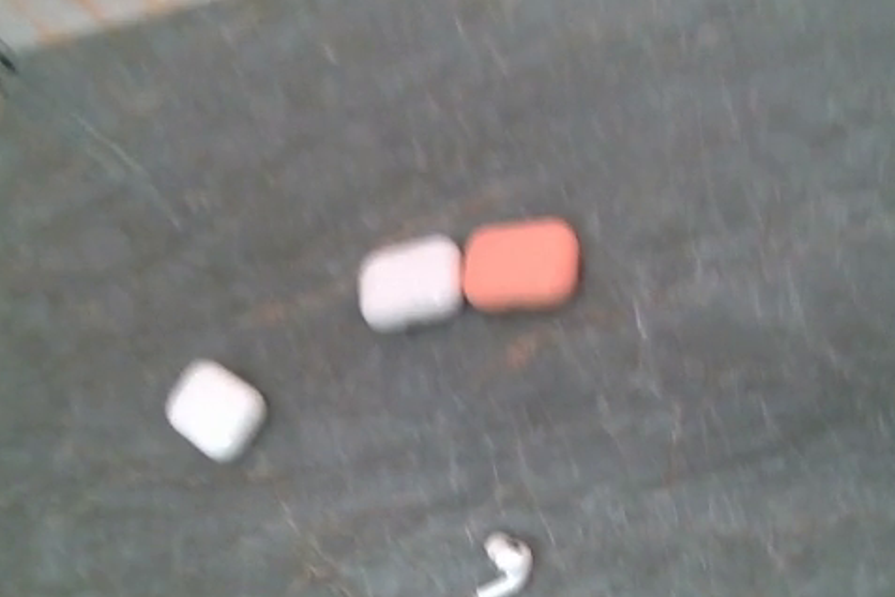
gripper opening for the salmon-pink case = 61 mm.
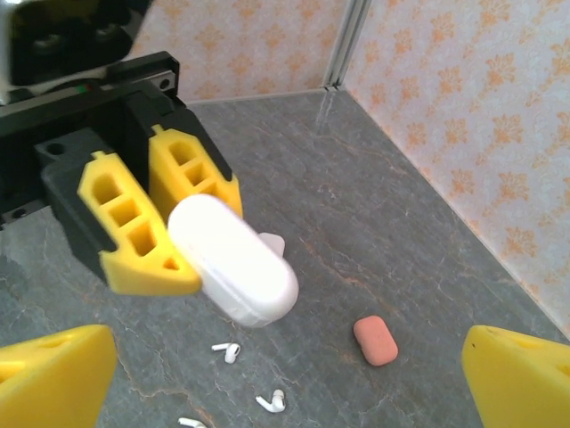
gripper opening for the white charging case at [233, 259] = 32 mm.
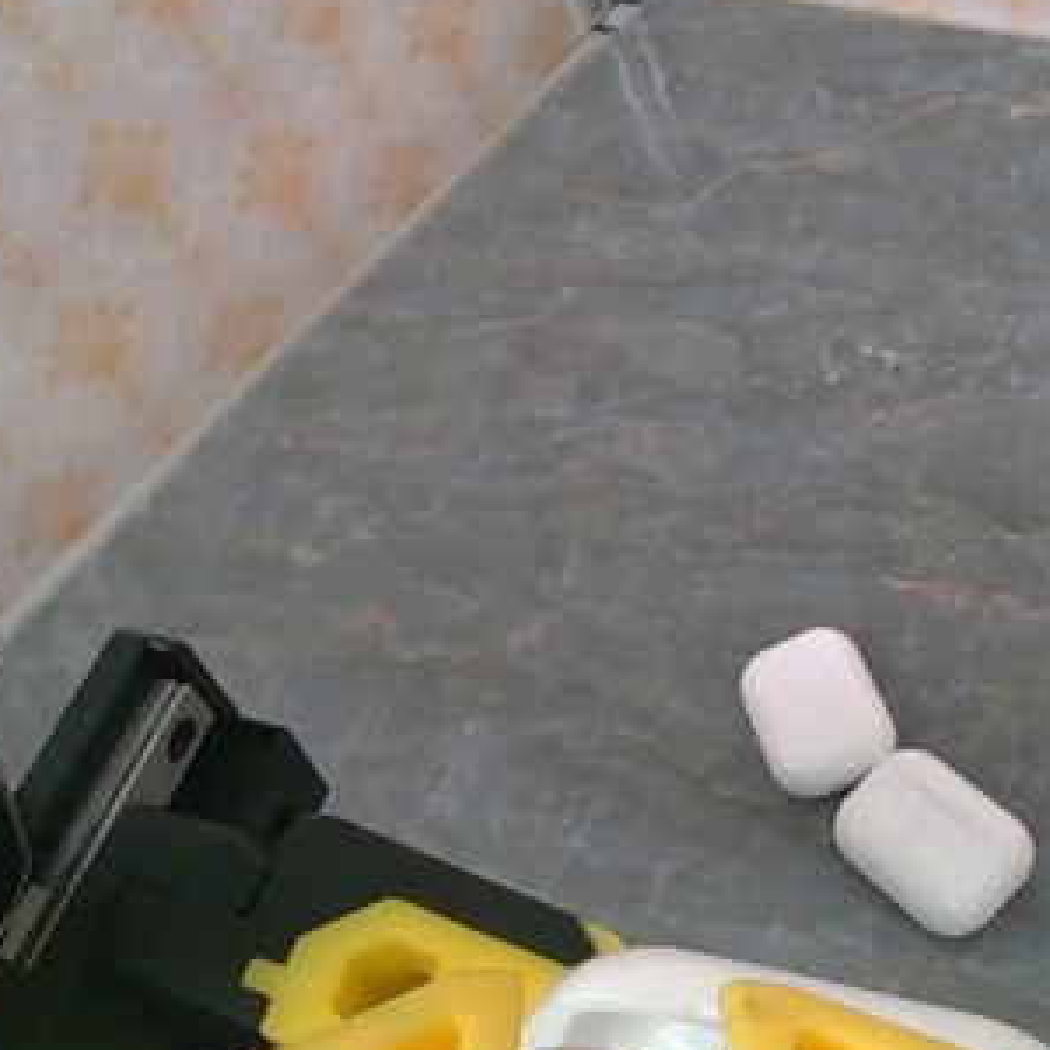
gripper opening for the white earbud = 57 mm.
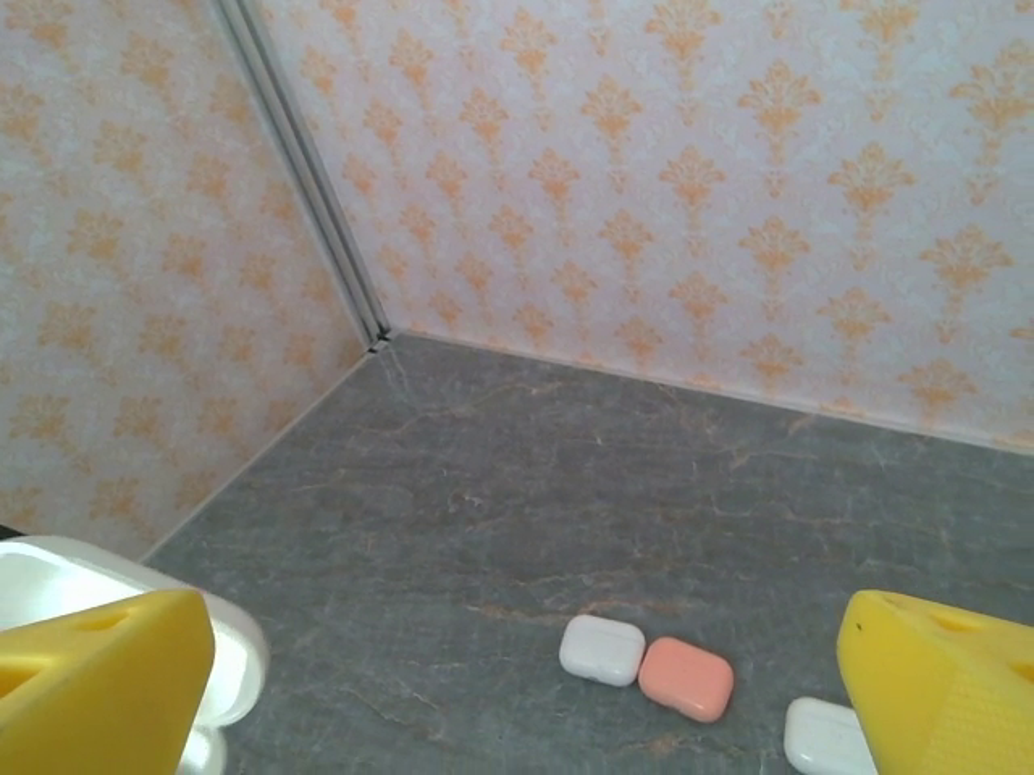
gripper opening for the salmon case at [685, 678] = 59 mm.
